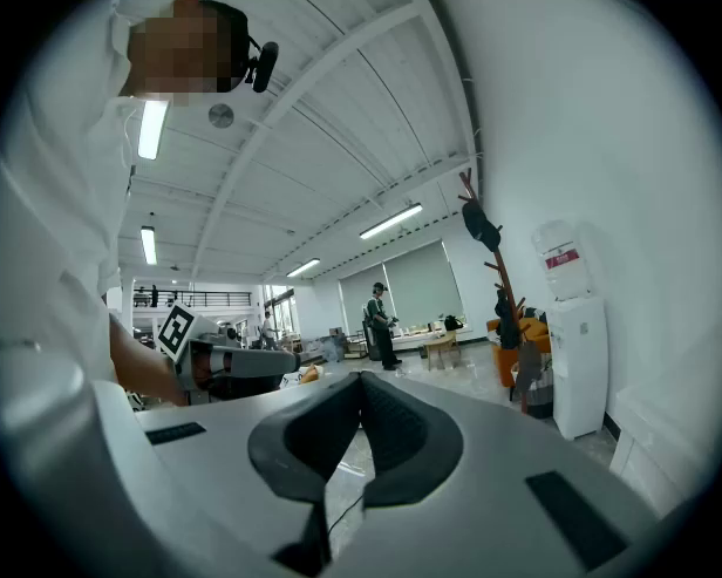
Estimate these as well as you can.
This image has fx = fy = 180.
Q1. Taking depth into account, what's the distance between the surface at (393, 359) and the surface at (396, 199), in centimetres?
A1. 296.0

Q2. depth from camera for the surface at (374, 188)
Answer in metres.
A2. 2.433

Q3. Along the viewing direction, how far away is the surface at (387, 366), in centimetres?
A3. 340.4

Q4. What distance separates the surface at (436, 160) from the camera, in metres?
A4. 2.022

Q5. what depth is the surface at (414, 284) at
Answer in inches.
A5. 167.9

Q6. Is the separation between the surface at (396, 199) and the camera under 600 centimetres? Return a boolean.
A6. True

